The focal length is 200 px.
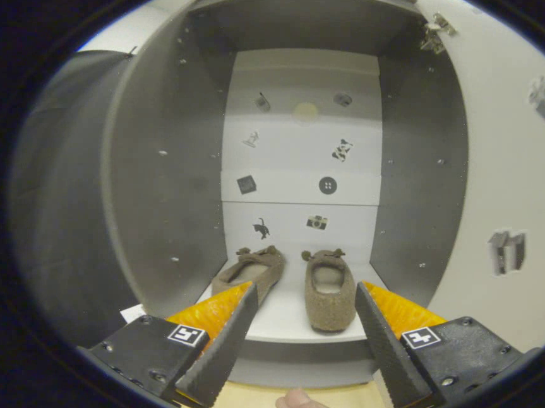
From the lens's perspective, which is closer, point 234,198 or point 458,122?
point 458,122

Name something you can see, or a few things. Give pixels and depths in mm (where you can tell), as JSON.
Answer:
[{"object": "shoe cabinet", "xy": [161, 166], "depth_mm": 234}, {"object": "back panel", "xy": [300, 159], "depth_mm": 414}, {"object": "hinge", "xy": [436, 31]}, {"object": "door", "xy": [527, 185]}, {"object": "bottom shelf", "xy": [287, 320], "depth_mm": 253}, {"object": "pale wooden floor", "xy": [249, 405]}]

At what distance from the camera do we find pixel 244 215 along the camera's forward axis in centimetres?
45.0

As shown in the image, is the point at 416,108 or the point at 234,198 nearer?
the point at 416,108

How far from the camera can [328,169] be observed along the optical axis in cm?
40.8

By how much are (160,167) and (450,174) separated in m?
0.355

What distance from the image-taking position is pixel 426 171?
217mm

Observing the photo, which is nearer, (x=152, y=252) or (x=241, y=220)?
(x=152, y=252)

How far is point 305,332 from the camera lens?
22.3 centimetres

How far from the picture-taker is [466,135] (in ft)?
0.409

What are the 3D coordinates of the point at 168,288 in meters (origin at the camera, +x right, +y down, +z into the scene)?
(-0.150, 0.131, 0.232)

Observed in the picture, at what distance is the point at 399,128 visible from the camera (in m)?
0.290

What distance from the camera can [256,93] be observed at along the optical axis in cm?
40.1

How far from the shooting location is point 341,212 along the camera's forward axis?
16.45 inches

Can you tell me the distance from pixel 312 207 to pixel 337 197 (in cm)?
5.8

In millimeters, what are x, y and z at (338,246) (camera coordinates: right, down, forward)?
(145, 110, 430)

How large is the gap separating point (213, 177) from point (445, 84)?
1.429 ft

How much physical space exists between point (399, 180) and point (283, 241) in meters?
0.283
